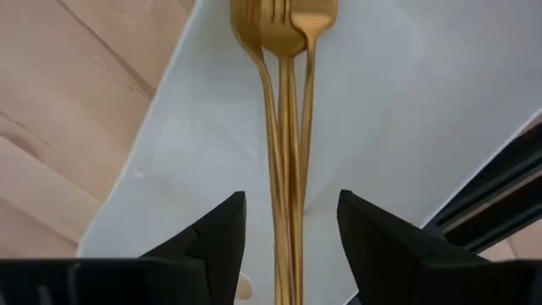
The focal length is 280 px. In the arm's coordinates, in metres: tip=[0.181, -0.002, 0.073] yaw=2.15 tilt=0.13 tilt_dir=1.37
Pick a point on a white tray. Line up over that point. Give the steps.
White tray: at (428, 94)
Where the gripper would land: (282, 155)
Offset right in the image ≈ 0.110 m
Offset up in the image ≈ 0.018 m
Image right, in the arm's axes = (cos(yaw), sin(yaw)) = (cos(2.15), sin(2.15)) = (-0.547, 0.837)
Image up, in the arm's axes = (-sin(yaw), cos(yaw)) = (-0.837, -0.547)
Move = offset right × image right + offset up × image up = 0.110 × (-0.547, 0.837) + 0.018 × (-0.837, -0.547) = (-0.075, 0.082) m
Target = tip + move = (0.181, -0.002) + (-0.075, 0.082) = (0.106, 0.080) m
Length of the move = √((-0.075)² + 0.082²) = 0.111 m
Lined up before the move (within 0.02 m)? 0.111 ≥ 0.02, so no
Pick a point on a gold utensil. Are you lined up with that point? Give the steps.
Gold utensil: at (313, 15)
Where the gripper would land: (282, 155)
Offset right in the image ≈ 0.015 m
Offset up in the image ≈ 0.067 m
Image right, in the arm's axes = (cos(yaw), sin(yaw)) = (cos(2.15), sin(2.15)) = (-0.547, 0.837)
Image up, in the arm's axes = (-sin(yaw), cos(yaw)) = (-0.837, -0.547)
Move = offset right × image right + offset up × image up = 0.015 × (-0.547, 0.837) + 0.067 × (-0.837, -0.547) = (-0.064, -0.024) m
Target = tip + move = (0.181, -0.002) + (-0.064, -0.024) = (0.117, -0.026) m
Length of the move = √((-0.064)² + (-0.024)²) = 0.068 m
Lined up (within 0.02 m)? 0.068 ≥ 0.02, so no
